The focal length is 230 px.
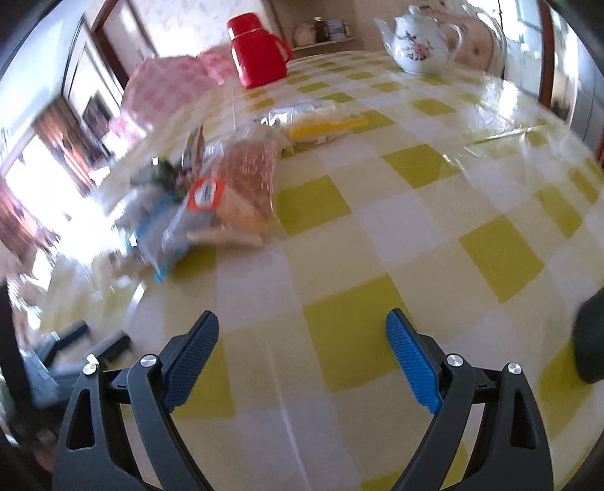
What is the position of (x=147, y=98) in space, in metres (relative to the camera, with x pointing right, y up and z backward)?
(-0.810, 0.791, -0.800)

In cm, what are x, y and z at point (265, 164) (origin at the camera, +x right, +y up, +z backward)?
(-2.9, 6.6, -16.9)

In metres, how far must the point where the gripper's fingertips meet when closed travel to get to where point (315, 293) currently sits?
0.014

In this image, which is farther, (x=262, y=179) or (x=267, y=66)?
(x=267, y=66)

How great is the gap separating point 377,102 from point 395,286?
281 millimetres

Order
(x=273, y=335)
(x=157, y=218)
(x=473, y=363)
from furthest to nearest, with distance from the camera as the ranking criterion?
(x=157, y=218)
(x=273, y=335)
(x=473, y=363)

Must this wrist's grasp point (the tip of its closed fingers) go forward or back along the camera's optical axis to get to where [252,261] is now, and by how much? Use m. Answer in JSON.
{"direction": "forward", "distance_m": 0.033}

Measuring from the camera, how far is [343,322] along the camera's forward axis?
0.121 metres

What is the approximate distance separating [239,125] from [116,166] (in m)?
0.544

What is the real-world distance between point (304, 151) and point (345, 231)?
120 mm

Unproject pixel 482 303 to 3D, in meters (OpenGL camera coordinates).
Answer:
(0.103, -0.030, -0.101)

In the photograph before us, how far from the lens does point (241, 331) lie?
13.2 centimetres

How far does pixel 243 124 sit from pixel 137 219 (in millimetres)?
236

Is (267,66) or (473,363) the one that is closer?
(473,363)

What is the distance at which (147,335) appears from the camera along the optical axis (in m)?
0.146

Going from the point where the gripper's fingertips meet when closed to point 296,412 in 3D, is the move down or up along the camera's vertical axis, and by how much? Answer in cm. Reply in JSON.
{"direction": "down", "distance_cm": 4.6}

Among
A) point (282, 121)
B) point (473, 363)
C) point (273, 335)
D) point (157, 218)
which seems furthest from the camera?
point (282, 121)

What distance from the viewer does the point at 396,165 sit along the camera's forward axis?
0.601ft

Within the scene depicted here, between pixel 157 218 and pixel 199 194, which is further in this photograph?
pixel 157 218

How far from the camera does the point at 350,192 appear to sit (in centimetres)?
17.7

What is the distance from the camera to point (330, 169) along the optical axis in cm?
20.0

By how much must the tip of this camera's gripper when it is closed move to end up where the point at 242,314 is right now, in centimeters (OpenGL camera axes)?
(-4.0, -0.3, -1.0)

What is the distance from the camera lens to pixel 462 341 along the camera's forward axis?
95 millimetres

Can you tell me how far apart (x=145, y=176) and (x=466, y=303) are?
31.7cm

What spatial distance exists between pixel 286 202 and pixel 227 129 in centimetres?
25.4

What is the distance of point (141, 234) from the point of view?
0.181 m

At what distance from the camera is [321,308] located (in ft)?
0.423
